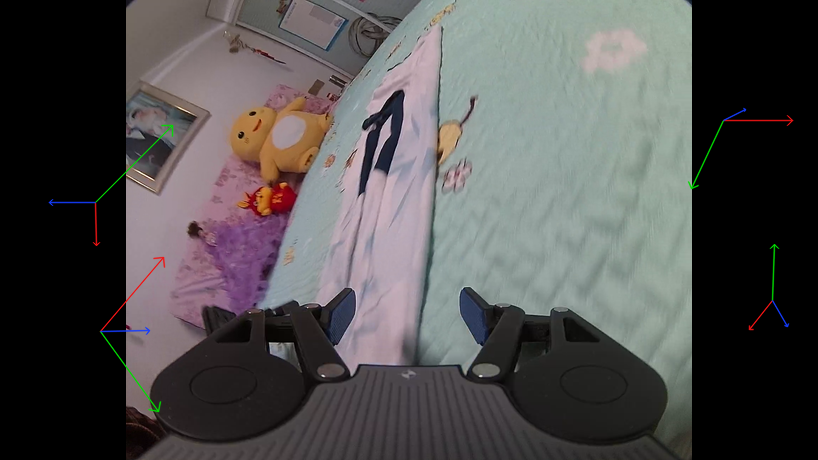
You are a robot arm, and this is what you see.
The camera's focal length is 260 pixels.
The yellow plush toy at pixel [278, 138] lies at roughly 126.2cm from the camera.
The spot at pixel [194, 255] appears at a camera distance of 104.0cm.
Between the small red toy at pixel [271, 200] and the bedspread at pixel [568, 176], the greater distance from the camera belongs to the small red toy.
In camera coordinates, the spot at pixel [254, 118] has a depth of 122.3cm.
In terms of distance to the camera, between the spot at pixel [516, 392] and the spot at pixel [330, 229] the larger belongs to the spot at pixel [330, 229].
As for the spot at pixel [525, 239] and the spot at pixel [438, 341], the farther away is the spot at pixel [438, 341].
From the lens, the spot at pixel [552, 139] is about 14.1cm away.
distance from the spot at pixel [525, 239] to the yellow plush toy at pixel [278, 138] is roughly 146.7cm
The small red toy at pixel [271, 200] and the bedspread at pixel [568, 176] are 136.2cm apart.
